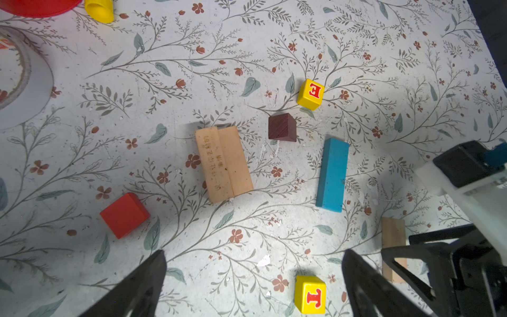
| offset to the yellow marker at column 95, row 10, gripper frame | Left by 175 mm, then up by 137 mm, then forward by 190 mm. |
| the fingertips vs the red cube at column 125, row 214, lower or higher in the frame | Lower. |
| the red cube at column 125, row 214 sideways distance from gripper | Left by 123 mm. |
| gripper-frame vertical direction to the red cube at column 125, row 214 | Down. |
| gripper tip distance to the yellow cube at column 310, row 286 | 148 mm. |
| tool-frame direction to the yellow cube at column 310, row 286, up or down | Down. |
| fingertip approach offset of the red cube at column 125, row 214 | 73 mm. |
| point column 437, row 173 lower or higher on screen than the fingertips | Higher. |
